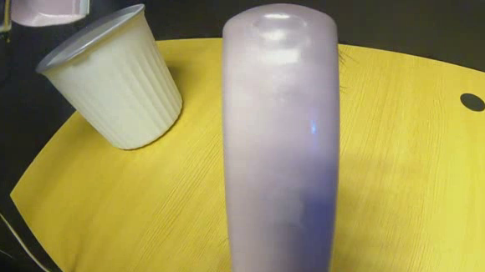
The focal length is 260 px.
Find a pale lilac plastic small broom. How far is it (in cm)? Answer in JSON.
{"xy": [281, 170], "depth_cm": 7.8}
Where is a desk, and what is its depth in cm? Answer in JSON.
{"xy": [431, 211], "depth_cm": 22.0}
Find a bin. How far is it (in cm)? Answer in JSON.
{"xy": [114, 78], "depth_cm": 24.3}
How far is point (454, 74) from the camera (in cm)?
32.7
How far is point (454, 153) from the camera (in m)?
0.25
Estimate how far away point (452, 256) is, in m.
0.19
